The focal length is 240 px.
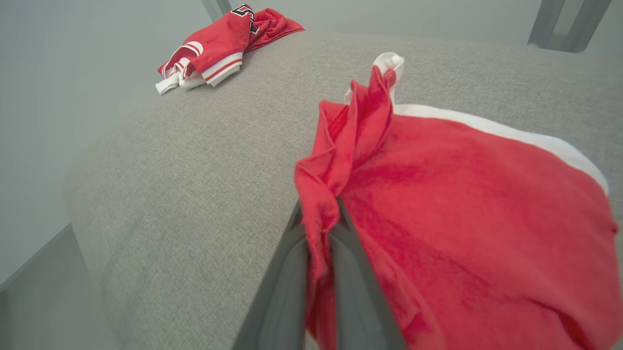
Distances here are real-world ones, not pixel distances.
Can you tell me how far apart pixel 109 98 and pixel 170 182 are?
699 mm

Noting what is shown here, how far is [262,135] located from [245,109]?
66 mm

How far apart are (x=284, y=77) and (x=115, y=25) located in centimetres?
70.0

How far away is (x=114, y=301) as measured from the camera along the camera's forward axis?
20.4 cm

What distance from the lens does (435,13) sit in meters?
0.532

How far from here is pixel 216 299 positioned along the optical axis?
0.167 metres

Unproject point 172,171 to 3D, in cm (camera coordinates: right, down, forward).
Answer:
(-15.4, -0.2, 26.5)

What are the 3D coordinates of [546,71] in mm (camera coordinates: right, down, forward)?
(222, -97, 216)

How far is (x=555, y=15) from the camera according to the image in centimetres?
41.3

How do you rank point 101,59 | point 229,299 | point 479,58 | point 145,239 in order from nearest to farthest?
point 229,299 → point 145,239 → point 479,58 → point 101,59

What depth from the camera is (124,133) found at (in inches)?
14.59

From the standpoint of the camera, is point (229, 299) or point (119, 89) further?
point (119, 89)

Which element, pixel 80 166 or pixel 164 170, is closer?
pixel 164 170

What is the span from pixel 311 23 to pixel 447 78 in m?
0.654

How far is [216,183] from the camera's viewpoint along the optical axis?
0.759ft

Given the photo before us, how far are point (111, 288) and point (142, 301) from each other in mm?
51

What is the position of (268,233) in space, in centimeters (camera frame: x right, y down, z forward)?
(-3.2, 4.5, 18.1)

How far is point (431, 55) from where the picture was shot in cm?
27.9

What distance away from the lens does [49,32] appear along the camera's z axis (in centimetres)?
56.7

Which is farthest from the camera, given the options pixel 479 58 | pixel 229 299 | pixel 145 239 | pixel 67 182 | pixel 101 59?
pixel 101 59

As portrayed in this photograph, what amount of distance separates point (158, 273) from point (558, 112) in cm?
34.8

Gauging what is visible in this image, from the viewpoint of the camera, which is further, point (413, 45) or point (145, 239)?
point (413, 45)

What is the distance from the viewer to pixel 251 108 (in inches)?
11.59
